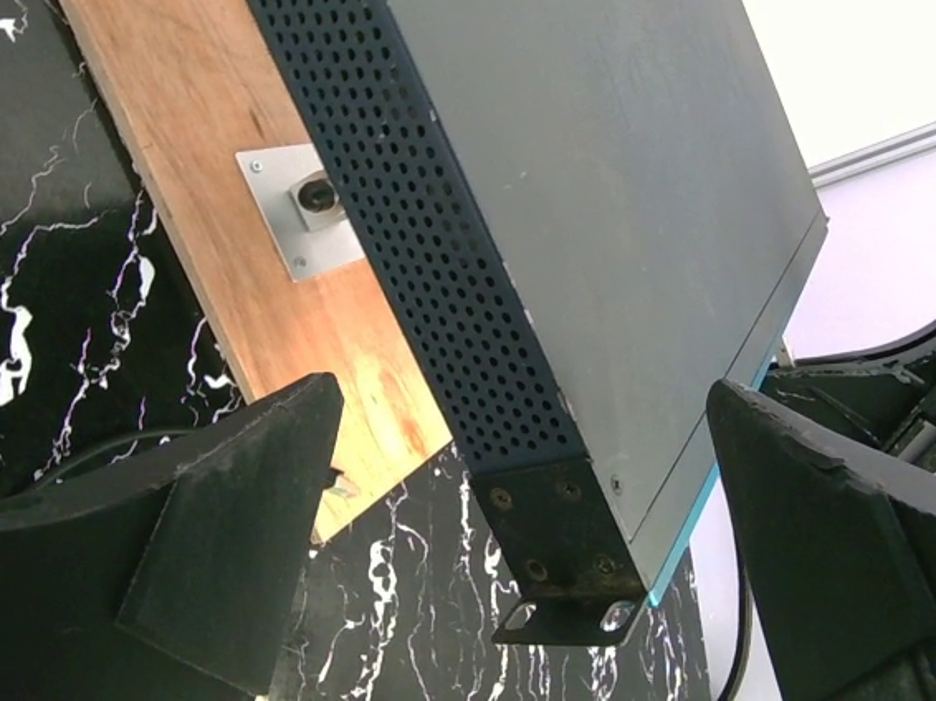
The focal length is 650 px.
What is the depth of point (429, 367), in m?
0.181
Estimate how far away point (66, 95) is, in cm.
38.3
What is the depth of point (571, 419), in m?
0.163
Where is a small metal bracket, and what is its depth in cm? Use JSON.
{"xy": [318, 242], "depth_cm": 49.2}
